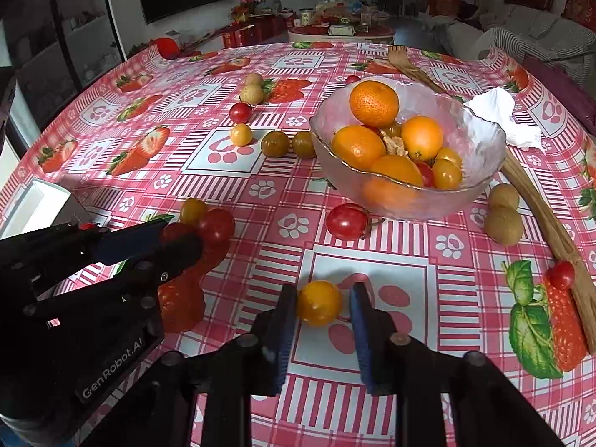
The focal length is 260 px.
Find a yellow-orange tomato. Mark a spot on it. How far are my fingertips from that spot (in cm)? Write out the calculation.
Where the fingertips would meet: at (323, 298), depth ≈ 12.9 cm
Yellow-orange tomato: at (319, 303), depth ≈ 11.2 cm
Ahead = object depth − fingertip depth = 11.2 − 12.9 = -1.7 cm
Right of the fingertips ≈ -0.2 cm
Down from the fingertips ≈ -0.2 cm
Total distance = √(ahead² + right² + down²) = √((-1.7)² + (-0.2)² + (-0.2)²) = 1.7 cm
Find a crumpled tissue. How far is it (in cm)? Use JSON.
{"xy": [504, 118], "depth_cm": 17.5}
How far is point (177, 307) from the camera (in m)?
0.124
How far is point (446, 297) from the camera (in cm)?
12.3
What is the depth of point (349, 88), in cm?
16.8
